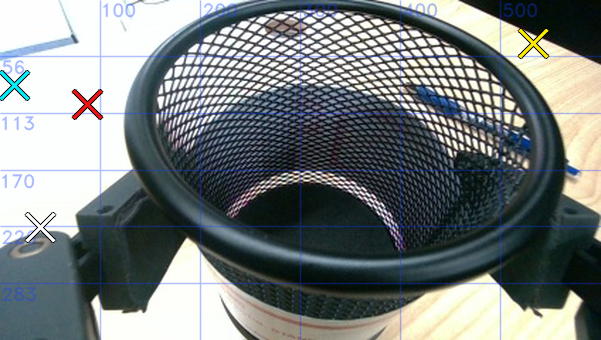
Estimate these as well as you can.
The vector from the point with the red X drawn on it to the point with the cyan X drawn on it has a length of 8.0 cm.
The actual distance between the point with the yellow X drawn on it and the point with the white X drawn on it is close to 48.9 cm.
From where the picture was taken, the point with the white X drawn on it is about 19.2 cm away.
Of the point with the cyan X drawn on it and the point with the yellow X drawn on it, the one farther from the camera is the point with the yellow X drawn on it.
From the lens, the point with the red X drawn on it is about 26.6 cm away.
